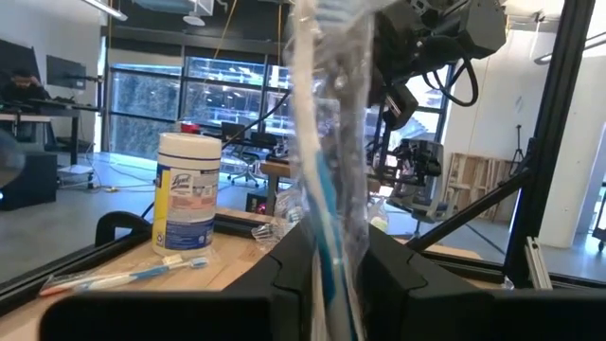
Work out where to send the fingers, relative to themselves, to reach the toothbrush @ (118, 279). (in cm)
left 27.4 cm, then down 23.2 cm, then forward 25.4 cm
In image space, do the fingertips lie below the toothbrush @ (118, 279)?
no
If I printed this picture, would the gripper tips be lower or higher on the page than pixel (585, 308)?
higher
